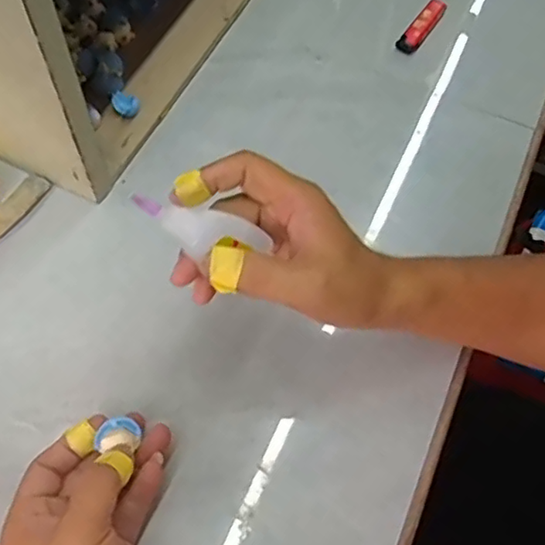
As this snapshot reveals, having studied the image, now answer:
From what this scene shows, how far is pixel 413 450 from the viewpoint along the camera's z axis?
44.2 centimetres

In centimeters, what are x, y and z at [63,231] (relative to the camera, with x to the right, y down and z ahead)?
(-17.0, -3.4, 50.2)

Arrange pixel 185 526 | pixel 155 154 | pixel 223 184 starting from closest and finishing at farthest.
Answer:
pixel 223 184 < pixel 185 526 < pixel 155 154

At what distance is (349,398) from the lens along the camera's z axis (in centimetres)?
44.8

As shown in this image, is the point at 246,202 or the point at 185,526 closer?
the point at 246,202

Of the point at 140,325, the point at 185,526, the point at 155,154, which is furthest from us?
the point at 155,154

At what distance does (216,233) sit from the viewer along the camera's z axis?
1.148 ft

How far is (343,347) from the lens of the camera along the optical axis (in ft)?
1.491

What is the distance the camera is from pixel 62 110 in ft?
1.362

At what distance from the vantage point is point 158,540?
0.418 metres

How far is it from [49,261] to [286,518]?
0.263 metres

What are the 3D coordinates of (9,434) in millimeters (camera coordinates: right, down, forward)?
(-182, 111, 436)

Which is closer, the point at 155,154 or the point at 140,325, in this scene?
the point at 140,325

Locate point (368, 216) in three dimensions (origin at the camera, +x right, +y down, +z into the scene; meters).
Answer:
(0.083, -0.049, 0.542)

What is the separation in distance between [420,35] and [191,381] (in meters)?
0.398

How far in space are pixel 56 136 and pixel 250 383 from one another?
0.230 meters

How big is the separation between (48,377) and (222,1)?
0.395 m

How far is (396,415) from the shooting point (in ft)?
1.471

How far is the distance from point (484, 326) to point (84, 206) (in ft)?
1.076

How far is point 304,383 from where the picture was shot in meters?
0.448

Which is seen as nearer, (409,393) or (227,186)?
(227,186)

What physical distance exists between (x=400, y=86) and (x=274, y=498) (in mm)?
389

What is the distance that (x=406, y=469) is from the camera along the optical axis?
43.7cm
